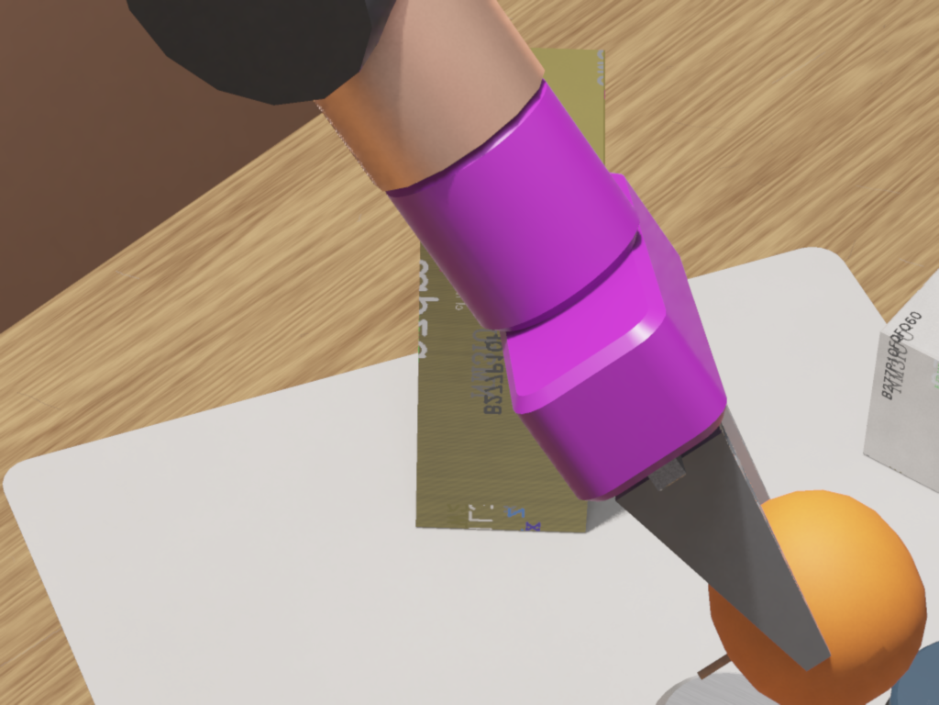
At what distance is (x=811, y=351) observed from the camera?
1492 mm

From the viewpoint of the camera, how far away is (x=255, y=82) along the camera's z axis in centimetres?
90.8

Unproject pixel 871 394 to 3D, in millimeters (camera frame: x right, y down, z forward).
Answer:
(157, 16, 1427)

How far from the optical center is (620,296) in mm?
913

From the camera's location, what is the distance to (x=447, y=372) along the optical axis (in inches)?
53.44

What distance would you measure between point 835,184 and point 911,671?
415mm

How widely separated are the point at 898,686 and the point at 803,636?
24.5 centimetres

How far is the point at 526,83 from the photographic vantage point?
918mm

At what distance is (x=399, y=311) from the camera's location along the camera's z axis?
1.504 metres

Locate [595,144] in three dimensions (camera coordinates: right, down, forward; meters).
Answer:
(0.046, -0.076, 1.333)

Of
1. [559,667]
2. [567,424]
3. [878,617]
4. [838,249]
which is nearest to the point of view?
[567,424]

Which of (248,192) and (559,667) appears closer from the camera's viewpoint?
(559,667)

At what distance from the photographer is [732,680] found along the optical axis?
47.02 inches

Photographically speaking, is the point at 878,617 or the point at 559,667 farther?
the point at 559,667

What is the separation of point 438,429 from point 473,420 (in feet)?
0.046

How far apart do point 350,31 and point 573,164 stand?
7.5 centimetres

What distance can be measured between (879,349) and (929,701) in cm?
25.5

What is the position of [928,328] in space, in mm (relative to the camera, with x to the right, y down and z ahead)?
(176, -9, 1404)

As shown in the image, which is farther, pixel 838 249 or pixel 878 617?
pixel 838 249

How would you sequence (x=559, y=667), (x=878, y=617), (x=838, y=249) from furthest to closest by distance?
(x=838, y=249)
(x=559, y=667)
(x=878, y=617)

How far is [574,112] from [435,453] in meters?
0.144

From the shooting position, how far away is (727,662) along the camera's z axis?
0.988 m

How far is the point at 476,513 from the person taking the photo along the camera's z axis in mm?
1412
